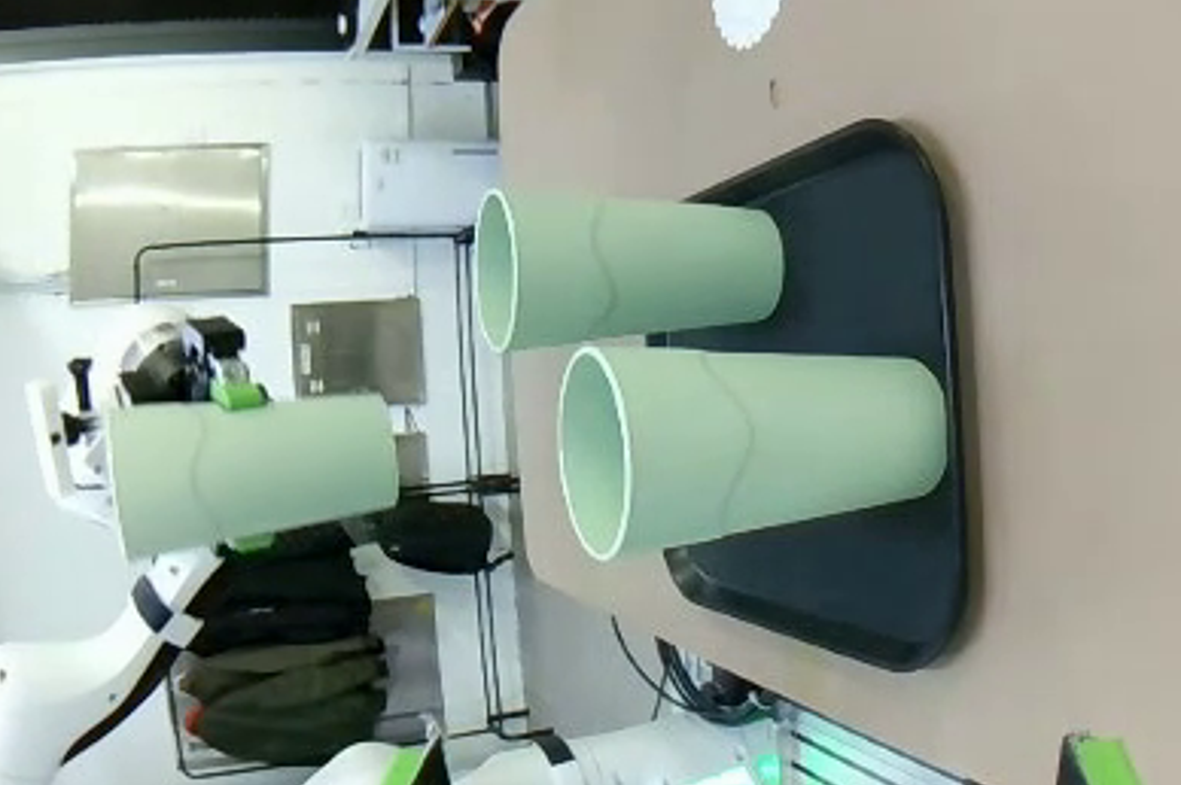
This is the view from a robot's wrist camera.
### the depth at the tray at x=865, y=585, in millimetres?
About 558 millimetres.

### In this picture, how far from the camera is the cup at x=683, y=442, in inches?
Around 16.4 inches.

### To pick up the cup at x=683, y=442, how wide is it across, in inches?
2.8 inches

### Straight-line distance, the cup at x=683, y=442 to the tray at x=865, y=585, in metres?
I get 0.182 metres.

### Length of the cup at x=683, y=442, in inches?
Roughly 6.7 inches.

